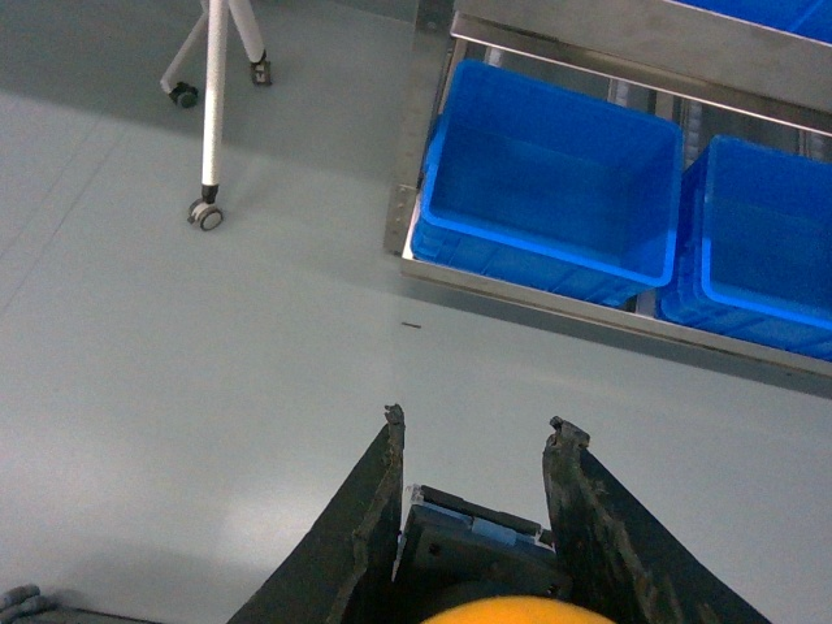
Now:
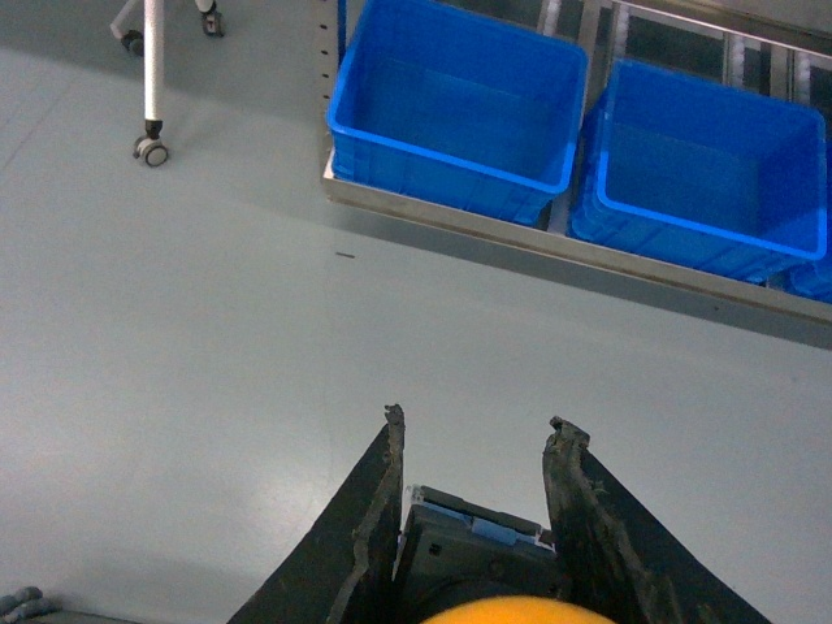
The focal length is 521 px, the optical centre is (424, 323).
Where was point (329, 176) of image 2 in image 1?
[408, 256]
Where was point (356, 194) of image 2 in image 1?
[435, 272]
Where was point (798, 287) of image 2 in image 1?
out of view
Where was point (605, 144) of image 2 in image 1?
[706, 230]
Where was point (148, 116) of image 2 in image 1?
[206, 181]
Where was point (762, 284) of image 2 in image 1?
out of view
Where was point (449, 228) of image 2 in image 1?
[529, 305]
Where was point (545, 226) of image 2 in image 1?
[632, 307]
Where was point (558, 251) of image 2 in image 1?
[645, 329]
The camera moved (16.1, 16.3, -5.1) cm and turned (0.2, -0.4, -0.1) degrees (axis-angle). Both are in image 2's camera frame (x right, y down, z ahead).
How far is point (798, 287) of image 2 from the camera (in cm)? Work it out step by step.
Match in image 1: out of view, so can't triangulate
Depth by eye ~ 101.8 cm
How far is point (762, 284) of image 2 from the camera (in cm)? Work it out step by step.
Match in image 1: out of view, so can't triangulate
Depth by eye ~ 104.3 cm
